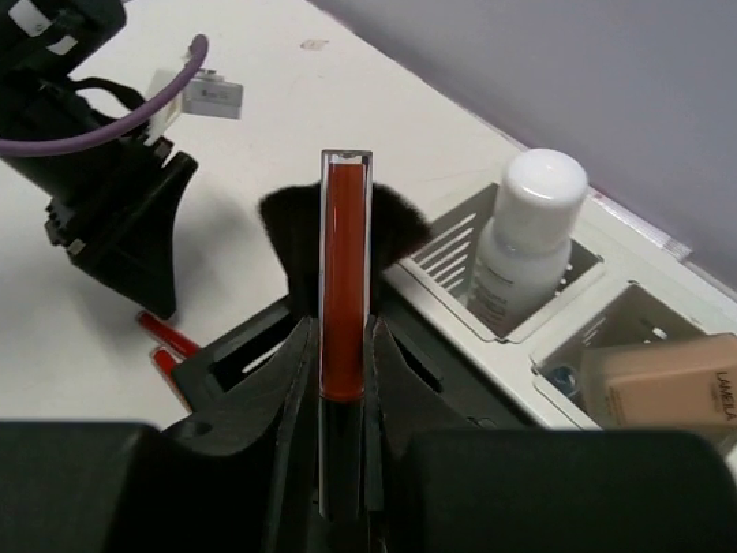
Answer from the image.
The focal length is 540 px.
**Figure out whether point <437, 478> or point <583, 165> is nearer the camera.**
point <437, 478>

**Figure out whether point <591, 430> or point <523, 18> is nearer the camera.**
point <591, 430>

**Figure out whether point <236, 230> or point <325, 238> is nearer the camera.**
point <325, 238>

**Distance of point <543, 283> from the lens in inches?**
10.0

